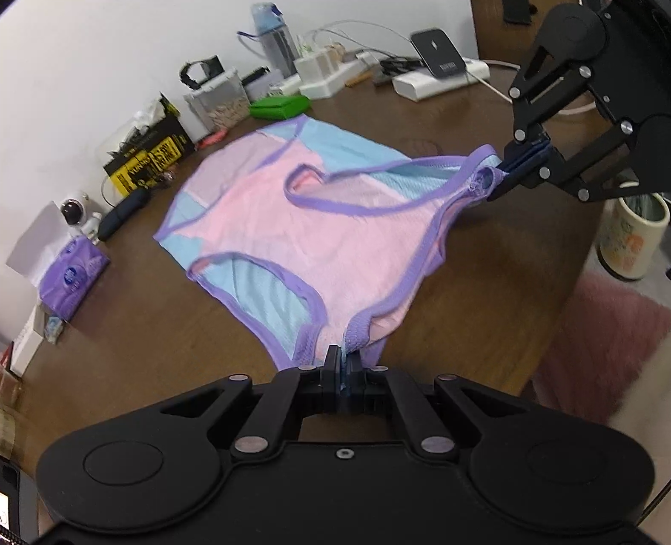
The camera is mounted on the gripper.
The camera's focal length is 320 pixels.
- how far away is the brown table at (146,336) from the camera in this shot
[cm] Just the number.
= 27.9
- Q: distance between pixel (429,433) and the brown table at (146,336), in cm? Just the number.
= 30.7
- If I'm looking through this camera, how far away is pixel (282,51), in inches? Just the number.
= 25.9
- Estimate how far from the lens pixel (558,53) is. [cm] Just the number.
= 11.0
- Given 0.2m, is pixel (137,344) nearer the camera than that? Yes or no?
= No.
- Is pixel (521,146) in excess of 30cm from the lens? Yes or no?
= No.
